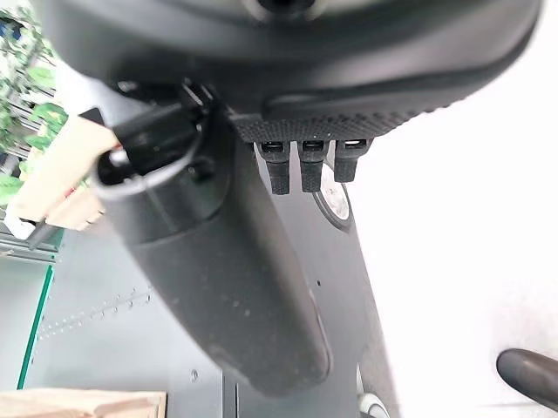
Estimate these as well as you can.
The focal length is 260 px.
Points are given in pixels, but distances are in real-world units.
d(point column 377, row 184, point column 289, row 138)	61.1 centimetres.
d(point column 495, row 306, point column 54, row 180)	75.1 centimetres.
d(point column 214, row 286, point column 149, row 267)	1.6 centimetres.
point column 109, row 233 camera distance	52.4 centimetres.
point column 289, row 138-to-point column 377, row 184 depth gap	55.7 centimetres.
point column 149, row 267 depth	6.3 centimetres.
